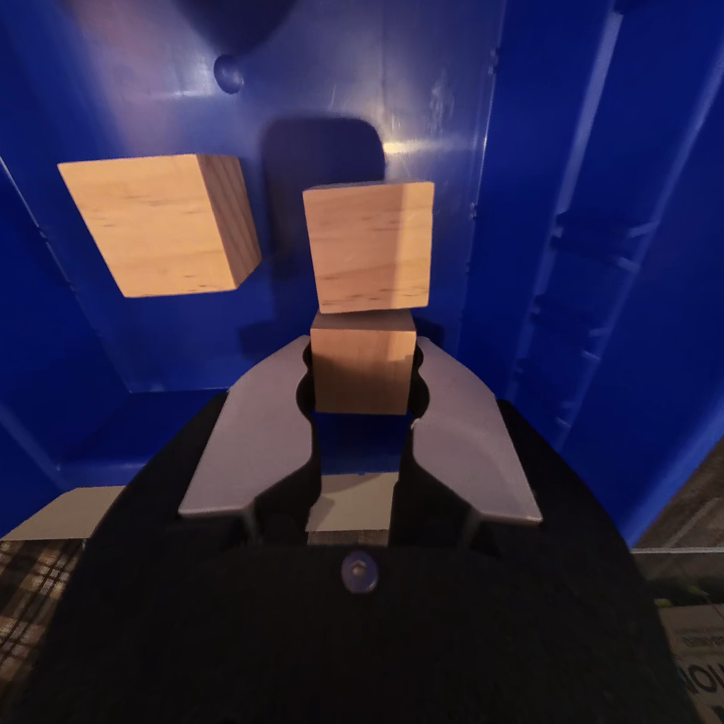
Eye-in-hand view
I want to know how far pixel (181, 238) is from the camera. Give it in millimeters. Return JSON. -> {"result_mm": 95}
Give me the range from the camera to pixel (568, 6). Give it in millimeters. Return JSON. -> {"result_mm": 74}
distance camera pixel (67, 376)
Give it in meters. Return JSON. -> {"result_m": 0.14}
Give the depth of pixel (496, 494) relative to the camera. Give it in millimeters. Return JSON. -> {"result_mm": 65}
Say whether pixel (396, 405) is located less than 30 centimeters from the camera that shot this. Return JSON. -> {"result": true}
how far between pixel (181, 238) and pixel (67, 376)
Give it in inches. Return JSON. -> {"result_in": 4}
